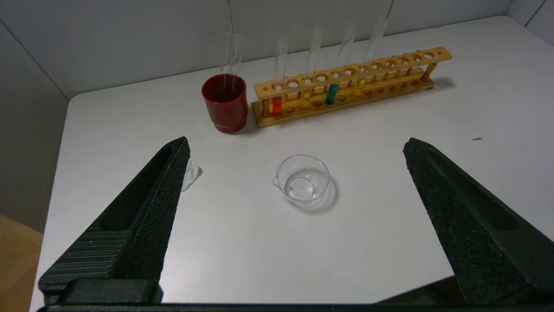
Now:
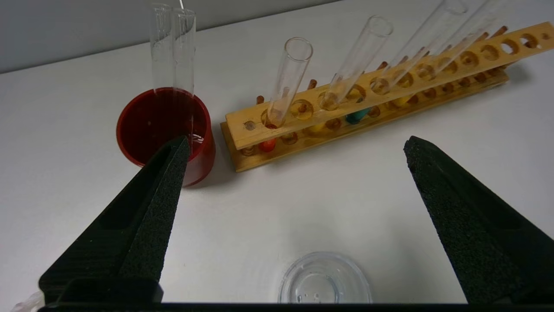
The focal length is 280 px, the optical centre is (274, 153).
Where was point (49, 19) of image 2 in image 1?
[168, 51]
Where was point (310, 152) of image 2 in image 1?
[303, 119]
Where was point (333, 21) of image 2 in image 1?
[322, 55]
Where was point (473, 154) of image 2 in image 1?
[410, 124]
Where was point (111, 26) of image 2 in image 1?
[196, 56]
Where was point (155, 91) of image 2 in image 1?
[220, 75]
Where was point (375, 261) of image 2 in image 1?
[340, 175]
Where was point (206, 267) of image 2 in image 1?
[238, 171]
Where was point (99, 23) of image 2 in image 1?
[190, 54]
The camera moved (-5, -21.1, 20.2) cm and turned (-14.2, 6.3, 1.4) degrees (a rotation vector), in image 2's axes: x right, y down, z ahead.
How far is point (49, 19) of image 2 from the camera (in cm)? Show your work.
Same point in image 1: (168, 51)
Lens distortion: small
Corrected for the turn = (168, 51) rotated by (14.2, -6.3, -1.4) degrees = (109, -43)
Disparity in y = -43 − 19 = -62 px
Pixels from centre = -43 − 153 = -196 px
Depth = (focal length × move down − pixels from centre × move ahead) / disparity = (280 × (-21.1) − (-196) × 20.2) / (-62) = (-5908 − (-3959.2)) / (-62) = -1948.8 / (-62) = 31.4 cm
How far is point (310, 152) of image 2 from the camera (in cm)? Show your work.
Same point in image 1: (303, 119)
Lens distortion: small
Corrected for the turn = (303, 119) rotated by (14.2, -6.3, -1.4) degrees = (271, 45)
Disparity in y = 45 − 152 = -107 px
Pixels from centre = 45 − 153 = -108 px
Depth = (focal length × move down − pixels from centre × move ahead) / disparity = (280 × (-21.1) − (-108) × 20.2) / (-107) = (-5908 − (-2181.6)) / (-107) = -3726.4 / (-107) = 34.8 cm
